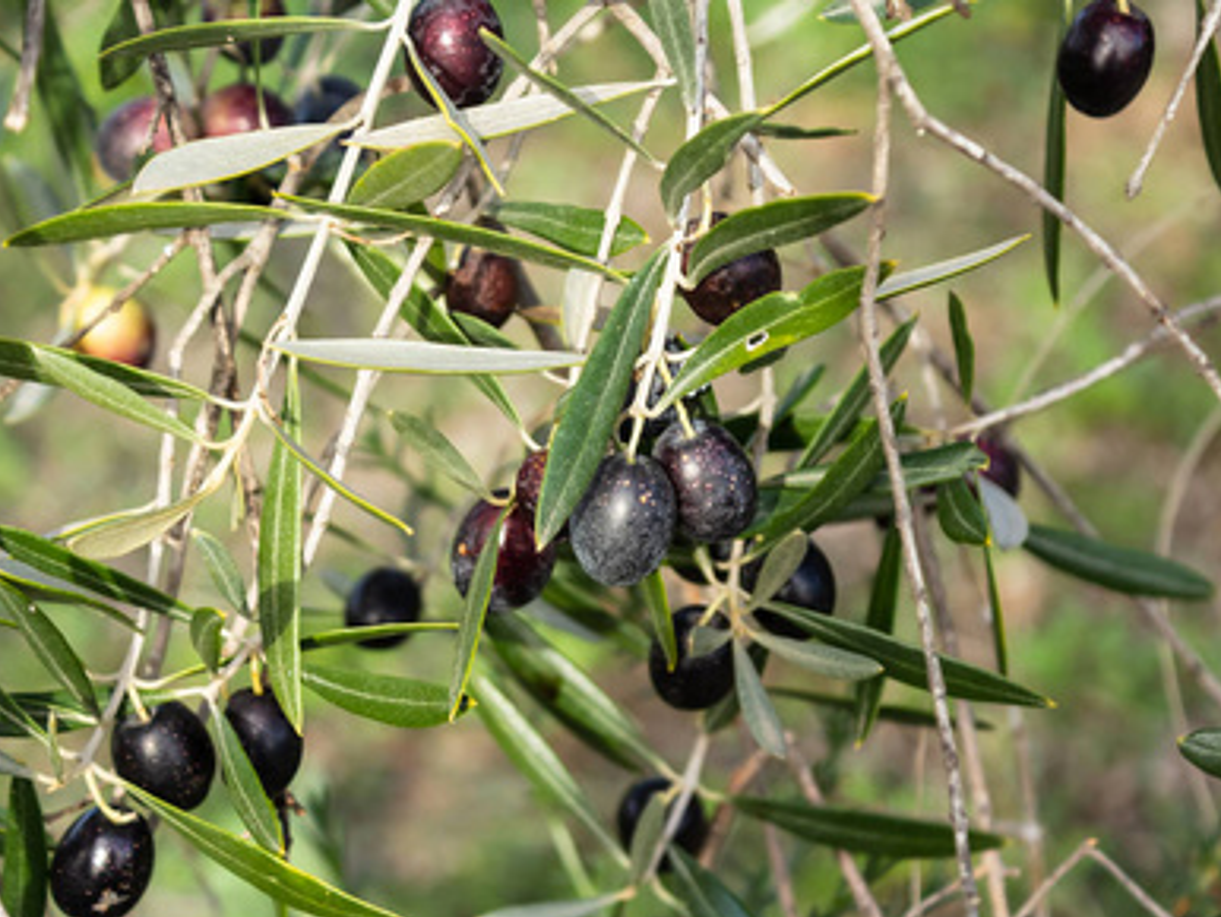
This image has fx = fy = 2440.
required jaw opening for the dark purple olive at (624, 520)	0.015 metres
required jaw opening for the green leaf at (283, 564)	0.006 metres
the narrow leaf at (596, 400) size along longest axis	0.046 metres
